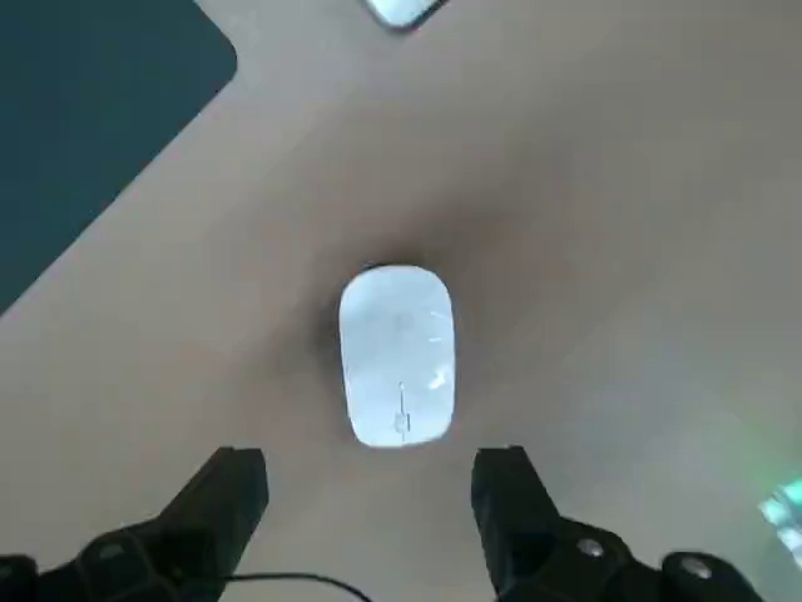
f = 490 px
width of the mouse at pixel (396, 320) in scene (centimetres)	5.5
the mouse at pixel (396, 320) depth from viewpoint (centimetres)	23.2
